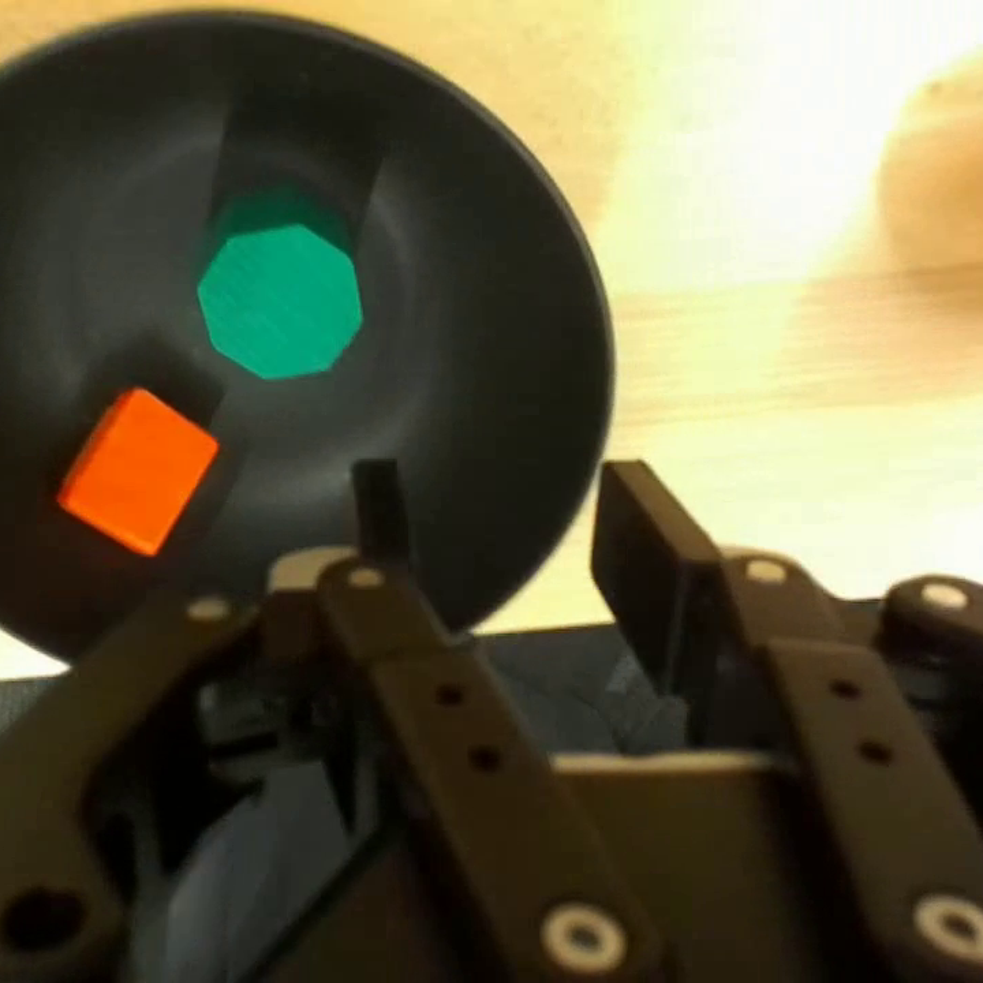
[request] Compared with 5.4 cm, is the red block seen at 138,470 narrower?
(1) Yes (2) No
[reply] (1) Yes
[request] right or left: where does the bowl seen at 473,369 have to go to get to the red block seen at 138,470?
(1) right (2) left
[reply] (2) left
